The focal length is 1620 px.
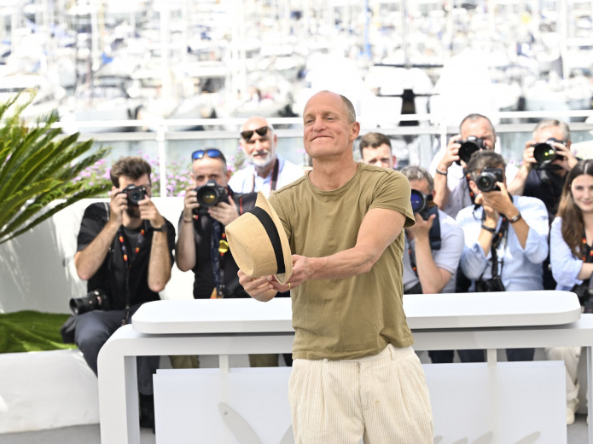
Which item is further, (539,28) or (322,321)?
(539,28)

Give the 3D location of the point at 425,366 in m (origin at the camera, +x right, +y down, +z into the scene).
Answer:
(0.45, 0.51, 5.68)

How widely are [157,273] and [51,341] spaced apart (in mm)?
1442

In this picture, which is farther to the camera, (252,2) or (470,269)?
(252,2)

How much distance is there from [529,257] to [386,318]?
3.88 metres

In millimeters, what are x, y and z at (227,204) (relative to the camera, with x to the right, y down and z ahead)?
(-372, -96, 8704)

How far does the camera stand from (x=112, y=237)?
29.2 ft

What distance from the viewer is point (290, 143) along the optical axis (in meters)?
22.0

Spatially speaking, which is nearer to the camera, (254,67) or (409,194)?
(409,194)

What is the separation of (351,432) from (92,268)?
4345mm

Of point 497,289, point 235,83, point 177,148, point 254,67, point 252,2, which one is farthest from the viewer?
point 252,2

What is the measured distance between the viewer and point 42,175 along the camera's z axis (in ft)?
33.7

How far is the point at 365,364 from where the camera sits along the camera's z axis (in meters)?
4.81

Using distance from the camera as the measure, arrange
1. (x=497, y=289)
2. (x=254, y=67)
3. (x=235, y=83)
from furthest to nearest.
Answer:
1. (x=254, y=67)
2. (x=235, y=83)
3. (x=497, y=289)

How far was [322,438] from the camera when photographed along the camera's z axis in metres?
4.79

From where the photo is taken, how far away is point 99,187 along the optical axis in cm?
1037

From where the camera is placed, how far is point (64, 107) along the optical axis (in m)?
39.4

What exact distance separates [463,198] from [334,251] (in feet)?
17.1

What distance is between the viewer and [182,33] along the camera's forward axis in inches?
1858

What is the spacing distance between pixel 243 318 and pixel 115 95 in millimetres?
37505

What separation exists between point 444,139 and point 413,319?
6755 mm

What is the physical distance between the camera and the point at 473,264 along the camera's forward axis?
872cm

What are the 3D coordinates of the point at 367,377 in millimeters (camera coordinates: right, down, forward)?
(209, 459, 4789)
